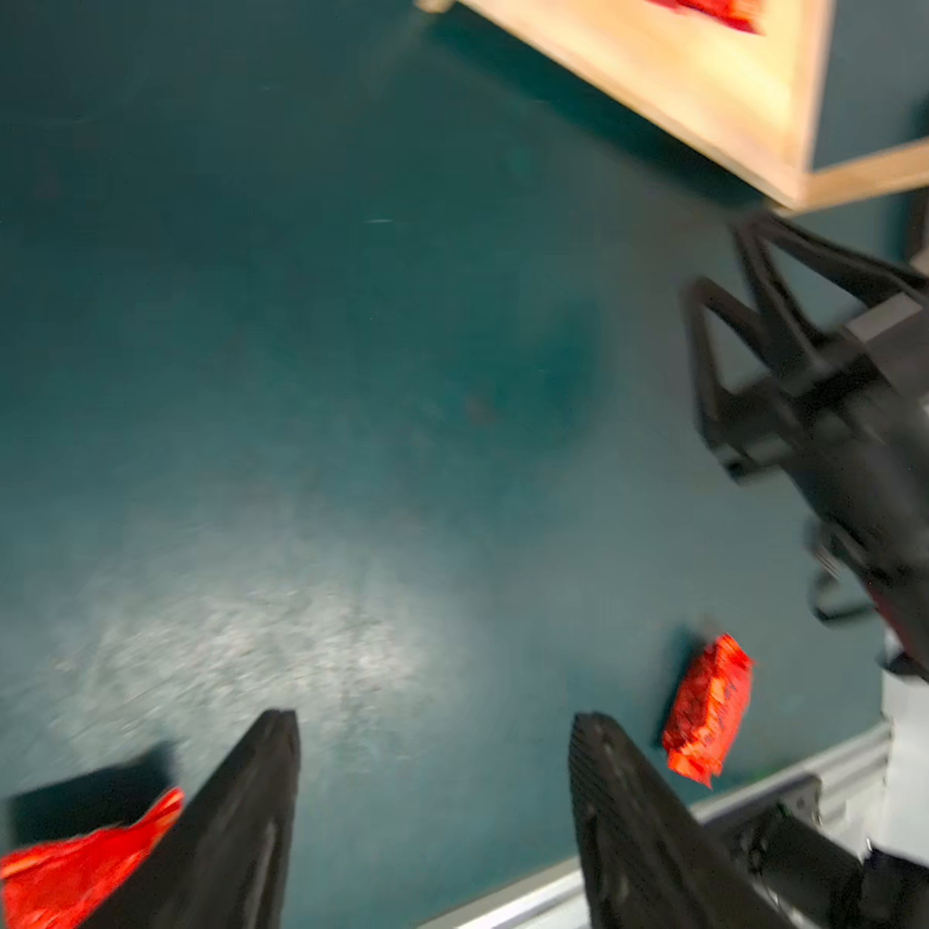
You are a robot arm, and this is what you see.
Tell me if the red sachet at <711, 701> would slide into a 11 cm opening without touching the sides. Yes
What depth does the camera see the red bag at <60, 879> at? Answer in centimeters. 17.3 cm
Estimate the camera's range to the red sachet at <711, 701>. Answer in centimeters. 35.9 cm
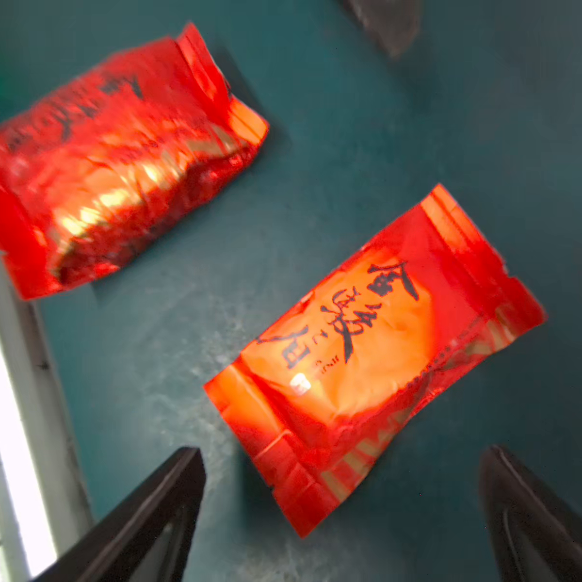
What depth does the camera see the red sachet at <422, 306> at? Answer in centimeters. 10.6 cm
